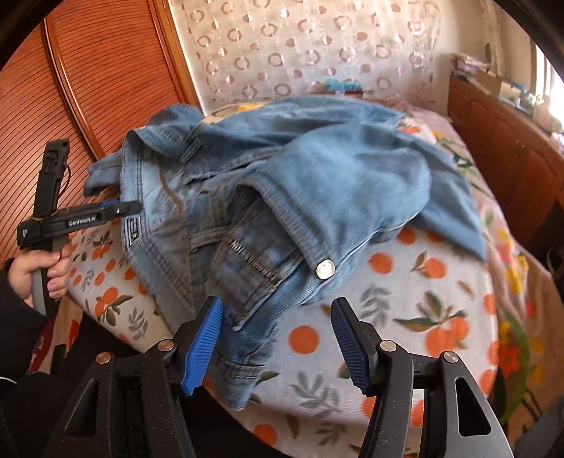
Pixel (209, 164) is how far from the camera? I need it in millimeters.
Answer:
364 millimetres
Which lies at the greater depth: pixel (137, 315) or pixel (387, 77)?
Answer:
pixel (387, 77)
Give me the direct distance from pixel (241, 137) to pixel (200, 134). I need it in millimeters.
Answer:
73 millimetres
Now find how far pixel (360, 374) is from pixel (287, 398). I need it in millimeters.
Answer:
115 millimetres
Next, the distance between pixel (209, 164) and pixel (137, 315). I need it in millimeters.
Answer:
262 millimetres
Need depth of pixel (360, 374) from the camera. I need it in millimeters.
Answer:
68 millimetres
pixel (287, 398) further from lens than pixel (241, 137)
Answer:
no
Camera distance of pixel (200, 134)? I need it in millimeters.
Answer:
357 millimetres
